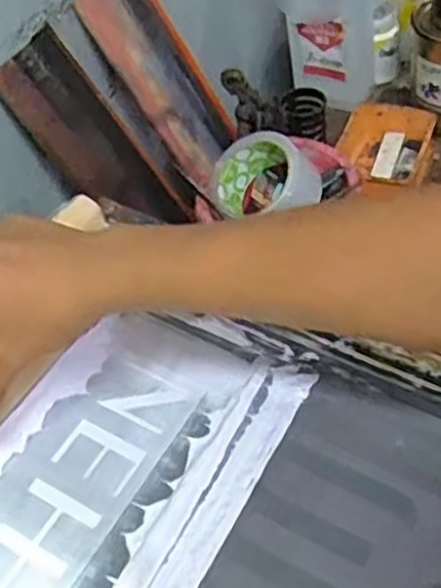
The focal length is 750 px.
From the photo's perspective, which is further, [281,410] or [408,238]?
[281,410]

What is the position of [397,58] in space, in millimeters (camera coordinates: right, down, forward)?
(234, -312, 967)

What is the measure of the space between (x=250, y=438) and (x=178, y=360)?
0.086m

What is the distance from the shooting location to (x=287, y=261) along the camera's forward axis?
362 mm

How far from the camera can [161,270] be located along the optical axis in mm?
403

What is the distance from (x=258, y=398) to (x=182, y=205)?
32.3 cm

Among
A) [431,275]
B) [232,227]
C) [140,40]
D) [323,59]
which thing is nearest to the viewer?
[431,275]

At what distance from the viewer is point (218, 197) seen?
28.52 inches

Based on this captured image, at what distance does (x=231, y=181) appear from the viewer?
73.7cm

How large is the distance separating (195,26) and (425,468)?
738mm

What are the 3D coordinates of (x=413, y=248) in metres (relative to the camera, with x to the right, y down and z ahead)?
(0.086, -0.021, 0.333)

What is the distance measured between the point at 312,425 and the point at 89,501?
0.504ft

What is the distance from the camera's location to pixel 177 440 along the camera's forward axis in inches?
20.70

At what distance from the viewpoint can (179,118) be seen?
805mm

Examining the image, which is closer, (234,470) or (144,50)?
(234,470)

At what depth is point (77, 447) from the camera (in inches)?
21.06

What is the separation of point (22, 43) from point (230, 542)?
1.590 ft

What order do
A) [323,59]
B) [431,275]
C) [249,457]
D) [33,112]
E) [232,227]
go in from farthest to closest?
1. [323,59]
2. [33,112]
3. [249,457]
4. [232,227]
5. [431,275]

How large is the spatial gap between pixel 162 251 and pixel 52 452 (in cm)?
20.5

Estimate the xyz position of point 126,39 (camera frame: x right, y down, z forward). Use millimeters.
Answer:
(-96, -259, 762)

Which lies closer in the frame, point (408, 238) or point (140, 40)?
point (408, 238)

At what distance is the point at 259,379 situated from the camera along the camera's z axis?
545mm

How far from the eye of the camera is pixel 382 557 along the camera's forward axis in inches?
18.04
